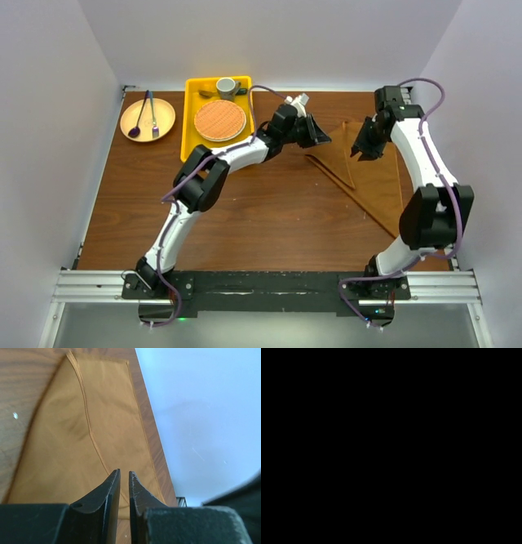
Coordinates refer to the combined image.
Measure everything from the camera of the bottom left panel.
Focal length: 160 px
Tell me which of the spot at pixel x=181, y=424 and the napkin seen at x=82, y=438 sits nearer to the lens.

The napkin seen at x=82, y=438

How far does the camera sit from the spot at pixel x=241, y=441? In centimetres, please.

45.4 cm

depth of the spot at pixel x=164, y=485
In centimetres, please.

50.4 cm

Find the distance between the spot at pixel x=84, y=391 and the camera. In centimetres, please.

25.9 cm

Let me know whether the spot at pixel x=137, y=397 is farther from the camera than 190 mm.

Yes

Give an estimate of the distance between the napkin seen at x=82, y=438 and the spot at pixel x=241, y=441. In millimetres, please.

445 mm

